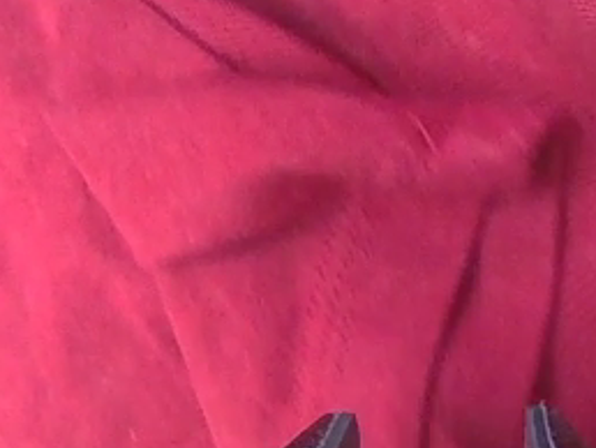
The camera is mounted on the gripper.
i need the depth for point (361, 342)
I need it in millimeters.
171 millimeters
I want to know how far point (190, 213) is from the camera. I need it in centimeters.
16.4 centimeters
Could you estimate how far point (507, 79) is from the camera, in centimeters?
15.5 centimeters
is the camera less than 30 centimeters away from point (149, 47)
yes
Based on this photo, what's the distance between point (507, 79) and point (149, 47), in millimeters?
62 millimeters
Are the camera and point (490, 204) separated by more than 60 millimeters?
yes
